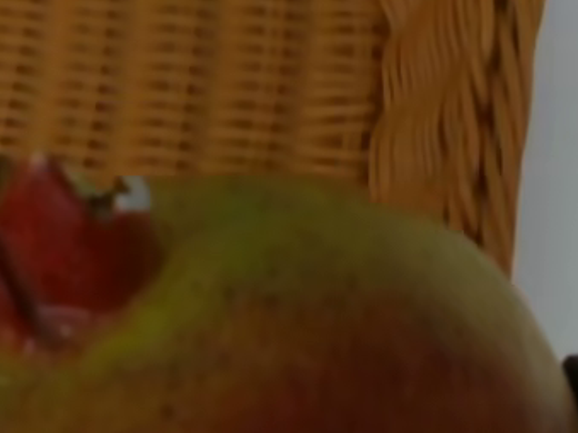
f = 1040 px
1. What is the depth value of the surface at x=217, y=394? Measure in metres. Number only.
0.087
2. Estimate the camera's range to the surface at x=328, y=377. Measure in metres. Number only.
0.089
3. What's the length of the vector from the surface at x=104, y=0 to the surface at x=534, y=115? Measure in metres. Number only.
0.130
